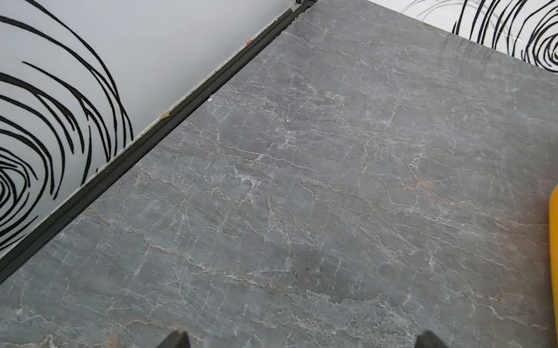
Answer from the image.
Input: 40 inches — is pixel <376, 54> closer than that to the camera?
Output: yes
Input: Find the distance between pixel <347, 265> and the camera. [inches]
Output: approx. 10.1 inches
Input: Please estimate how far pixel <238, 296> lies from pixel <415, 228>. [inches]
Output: approx. 6.8 inches
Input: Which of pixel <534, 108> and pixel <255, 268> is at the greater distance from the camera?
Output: pixel <534, 108>
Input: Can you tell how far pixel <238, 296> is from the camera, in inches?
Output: approx. 9.7 inches
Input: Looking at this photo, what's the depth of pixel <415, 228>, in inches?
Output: approx. 10.8 inches
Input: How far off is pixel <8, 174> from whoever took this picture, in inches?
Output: approx. 11.6 inches
